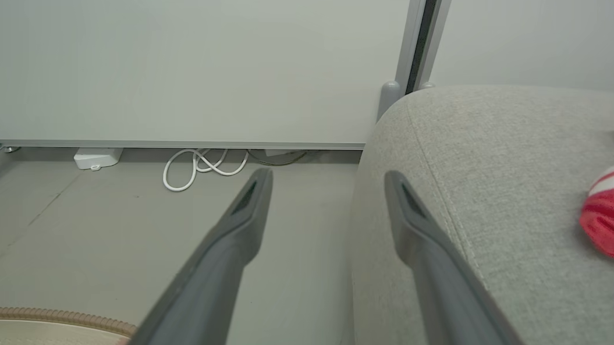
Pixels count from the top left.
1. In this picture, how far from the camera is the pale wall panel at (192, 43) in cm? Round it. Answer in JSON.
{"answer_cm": 55}
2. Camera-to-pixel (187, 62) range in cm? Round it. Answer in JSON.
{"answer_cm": 57}
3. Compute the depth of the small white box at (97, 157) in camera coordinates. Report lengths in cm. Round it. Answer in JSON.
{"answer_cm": 73}
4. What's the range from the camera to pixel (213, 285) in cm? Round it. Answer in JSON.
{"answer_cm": 7}
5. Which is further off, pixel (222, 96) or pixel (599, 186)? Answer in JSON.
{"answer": "pixel (222, 96)"}
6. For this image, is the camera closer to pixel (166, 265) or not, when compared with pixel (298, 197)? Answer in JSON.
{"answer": true}
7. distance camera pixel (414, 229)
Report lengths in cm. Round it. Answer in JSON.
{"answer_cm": 8}
